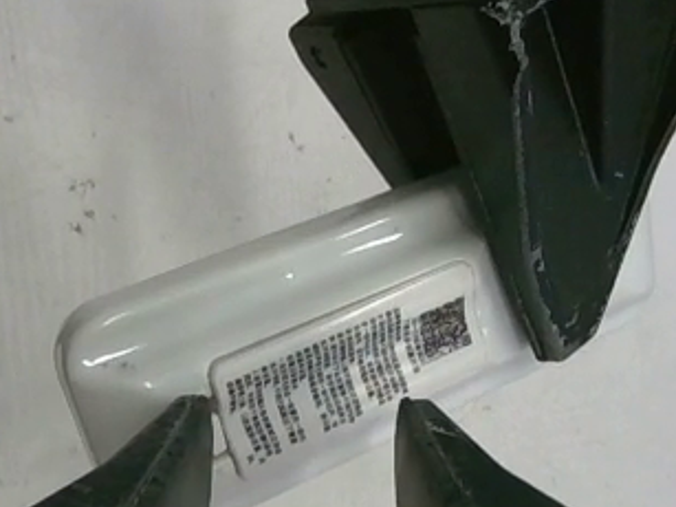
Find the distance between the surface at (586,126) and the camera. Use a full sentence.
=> The distance from the camera to the surface at (586,126) is 6.4 inches.
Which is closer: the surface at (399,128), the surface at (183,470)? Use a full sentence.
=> When the surface at (399,128) and the surface at (183,470) are compared by distance to the camera, the closer is the surface at (183,470).
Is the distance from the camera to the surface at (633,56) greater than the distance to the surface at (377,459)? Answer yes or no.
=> No
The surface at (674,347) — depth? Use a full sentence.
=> By my estimate, the surface at (674,347) is 20.5 inches from the camera.
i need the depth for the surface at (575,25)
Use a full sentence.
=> The surface at (575,25) lies at roughly 6.0 inches from the camera.
